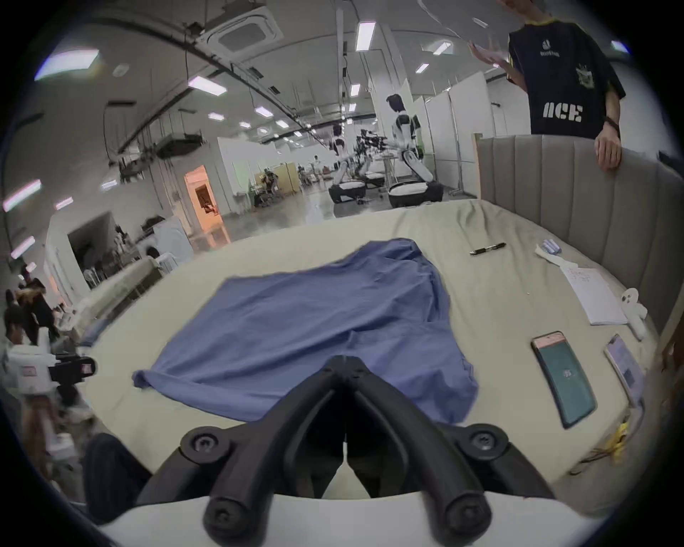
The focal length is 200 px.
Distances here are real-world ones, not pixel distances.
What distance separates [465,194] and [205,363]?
362.4cm

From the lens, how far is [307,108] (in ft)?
20.25

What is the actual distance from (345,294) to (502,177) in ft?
2.98

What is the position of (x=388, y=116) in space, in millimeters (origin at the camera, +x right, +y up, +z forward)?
(1294, 4390, 4451)

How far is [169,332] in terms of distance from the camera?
0.44 m

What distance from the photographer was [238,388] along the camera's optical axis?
27.1cm

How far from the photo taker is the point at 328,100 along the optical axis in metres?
6.01

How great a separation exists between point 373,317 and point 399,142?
2.33 meters

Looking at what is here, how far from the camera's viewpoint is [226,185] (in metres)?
5.93

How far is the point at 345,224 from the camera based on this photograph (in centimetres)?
91.5

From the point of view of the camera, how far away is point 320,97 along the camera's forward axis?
591.8 cm

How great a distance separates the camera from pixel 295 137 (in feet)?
21.36

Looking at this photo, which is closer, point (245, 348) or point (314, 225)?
point (245, 348)

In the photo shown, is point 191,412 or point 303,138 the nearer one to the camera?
point 191,412

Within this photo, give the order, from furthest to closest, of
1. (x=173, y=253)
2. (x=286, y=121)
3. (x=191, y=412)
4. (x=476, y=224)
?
(x=286, y=121) → (x=173, y=253) → (x=476, y=224) → (x=191, y=412)

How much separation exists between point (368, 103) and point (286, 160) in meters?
3.95

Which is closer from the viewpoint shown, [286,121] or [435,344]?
[435,344]

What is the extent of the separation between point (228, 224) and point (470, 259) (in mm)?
6692

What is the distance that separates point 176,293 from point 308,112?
851.6 cm

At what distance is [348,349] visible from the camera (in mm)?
313

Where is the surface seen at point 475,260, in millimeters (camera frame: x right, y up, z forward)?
(340, 34, 446)

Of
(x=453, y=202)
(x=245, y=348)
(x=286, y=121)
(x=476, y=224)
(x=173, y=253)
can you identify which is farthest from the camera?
(x=286, y=121)

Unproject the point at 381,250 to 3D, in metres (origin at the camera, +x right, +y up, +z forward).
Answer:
(0.105, 0.064, 0.537)
